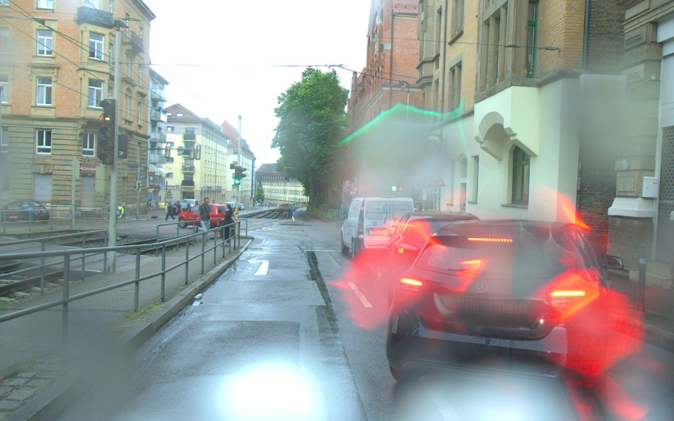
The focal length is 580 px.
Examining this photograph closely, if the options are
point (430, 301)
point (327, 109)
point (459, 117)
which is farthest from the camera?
point (327, 109)

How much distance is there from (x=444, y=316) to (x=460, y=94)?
22.3 m

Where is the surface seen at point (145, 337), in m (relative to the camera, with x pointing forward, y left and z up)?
(6.52, 2.15, -1.36)

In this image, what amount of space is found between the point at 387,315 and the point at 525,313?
106 centimetres

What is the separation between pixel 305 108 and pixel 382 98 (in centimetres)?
2618

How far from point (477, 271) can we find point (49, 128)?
4803 centimetres

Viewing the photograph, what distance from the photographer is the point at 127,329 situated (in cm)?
661

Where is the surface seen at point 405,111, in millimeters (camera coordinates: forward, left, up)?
(53163, -6272, 8682)

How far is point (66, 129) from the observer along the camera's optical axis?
4581 cm

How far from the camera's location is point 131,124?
54.6 metres

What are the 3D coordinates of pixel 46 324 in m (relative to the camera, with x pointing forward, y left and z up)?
(6.98, 3.47, -1.30)

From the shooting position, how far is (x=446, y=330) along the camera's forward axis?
14.6 feet

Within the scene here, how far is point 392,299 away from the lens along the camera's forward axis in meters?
4.70

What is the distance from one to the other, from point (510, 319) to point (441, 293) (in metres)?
0.55

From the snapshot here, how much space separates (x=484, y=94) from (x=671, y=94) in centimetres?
804

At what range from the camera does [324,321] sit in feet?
25.8

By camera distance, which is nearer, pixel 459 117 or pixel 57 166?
pixel 459 117

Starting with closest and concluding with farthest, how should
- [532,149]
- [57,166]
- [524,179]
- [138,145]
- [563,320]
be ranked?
1. [563,320]
2. [532,149]
3. [524,179]
4. [57,166]
5. [138,145]

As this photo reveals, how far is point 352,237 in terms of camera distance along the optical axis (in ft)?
56.8

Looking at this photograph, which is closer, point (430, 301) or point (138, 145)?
point (430, 301)

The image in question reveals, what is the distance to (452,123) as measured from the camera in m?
25.9

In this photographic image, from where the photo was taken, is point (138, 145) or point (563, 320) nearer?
point (563, 320)

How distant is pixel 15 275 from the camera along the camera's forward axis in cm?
1366
